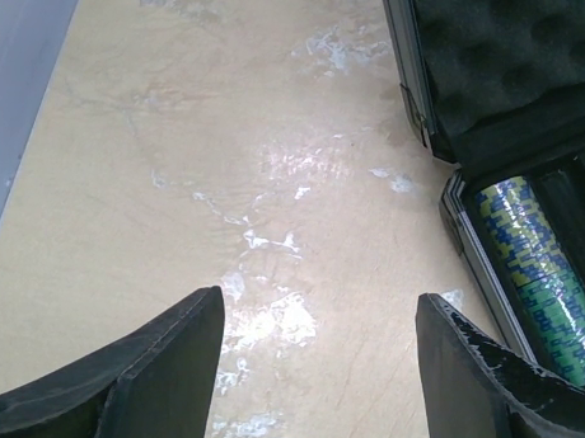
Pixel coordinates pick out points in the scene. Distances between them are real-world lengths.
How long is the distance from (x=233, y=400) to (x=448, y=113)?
0.778ft

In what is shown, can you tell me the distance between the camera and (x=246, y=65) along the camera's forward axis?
439 mm

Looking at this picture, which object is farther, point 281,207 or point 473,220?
point 281,207

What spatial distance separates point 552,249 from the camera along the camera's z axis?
333 millimetres

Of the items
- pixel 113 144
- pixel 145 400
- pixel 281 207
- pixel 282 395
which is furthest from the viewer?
pixel 113 144

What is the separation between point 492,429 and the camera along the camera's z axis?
7.1cm

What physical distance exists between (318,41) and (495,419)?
405mm

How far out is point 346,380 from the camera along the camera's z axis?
372 mm

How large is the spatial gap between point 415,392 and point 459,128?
7.00 inches

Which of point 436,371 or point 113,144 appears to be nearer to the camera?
point 436,371

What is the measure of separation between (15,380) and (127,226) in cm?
12.9

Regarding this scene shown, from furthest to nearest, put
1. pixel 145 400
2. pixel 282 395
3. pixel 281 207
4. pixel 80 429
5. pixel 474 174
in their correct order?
pixel 281 207 → pixel 282 395 → pixel 474 174 → pixel 145 400 → pixel 80 429

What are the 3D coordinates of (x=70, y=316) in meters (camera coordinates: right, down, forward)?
(-0.156, 0.069, 0.406)

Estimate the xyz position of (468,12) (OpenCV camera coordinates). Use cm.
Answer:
(10.2, -12.0, 30.7)

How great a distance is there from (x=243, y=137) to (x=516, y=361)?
1.154 feet

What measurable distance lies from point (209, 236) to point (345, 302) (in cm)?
11.0

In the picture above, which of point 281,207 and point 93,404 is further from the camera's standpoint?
point 281,207

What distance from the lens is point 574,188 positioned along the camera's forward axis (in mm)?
368

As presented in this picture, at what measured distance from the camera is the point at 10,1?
17.09 inches

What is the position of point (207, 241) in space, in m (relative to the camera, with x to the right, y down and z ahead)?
(-0.060, 0.016, 0.407)

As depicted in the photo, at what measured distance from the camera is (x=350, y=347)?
37.6cm

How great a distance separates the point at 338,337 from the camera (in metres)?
0.379

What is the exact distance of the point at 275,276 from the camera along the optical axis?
0.395 metres
